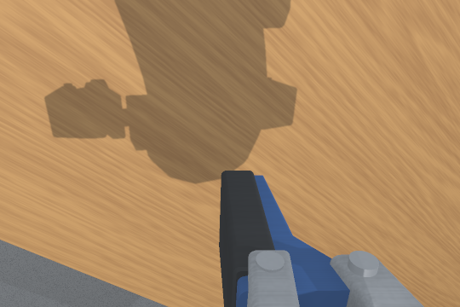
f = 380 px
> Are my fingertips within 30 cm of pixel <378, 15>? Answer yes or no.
Yes.
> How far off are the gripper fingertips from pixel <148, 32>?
It measures 0.156 m.
